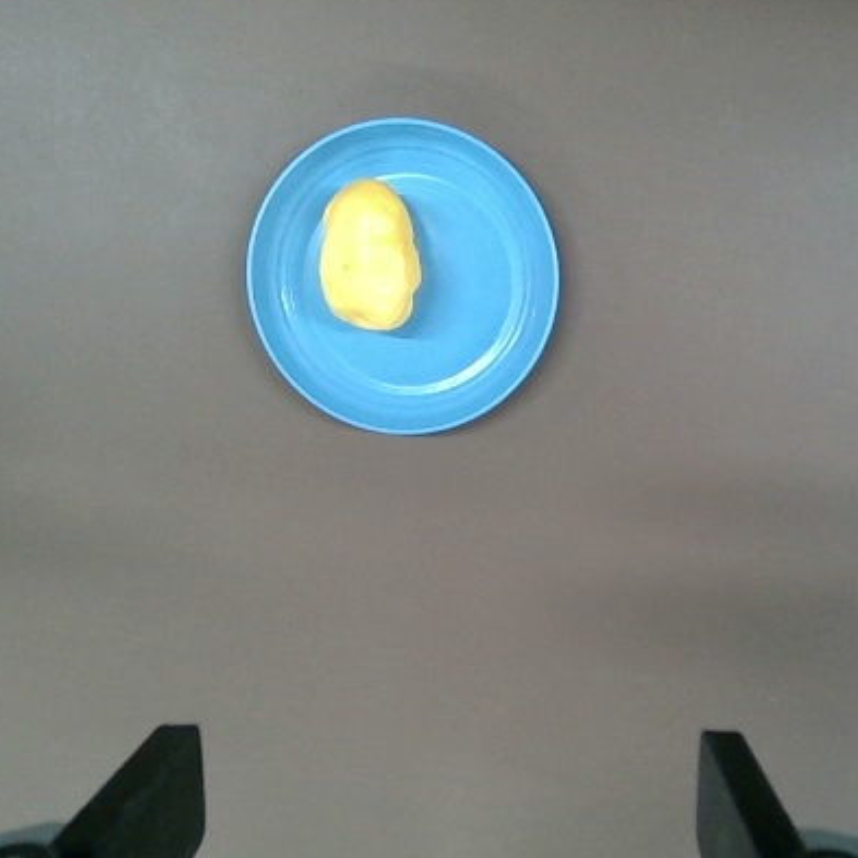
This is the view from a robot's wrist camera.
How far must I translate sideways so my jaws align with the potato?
Probably 0.074 m left.
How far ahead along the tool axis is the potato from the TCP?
The potato: 0.365 m.
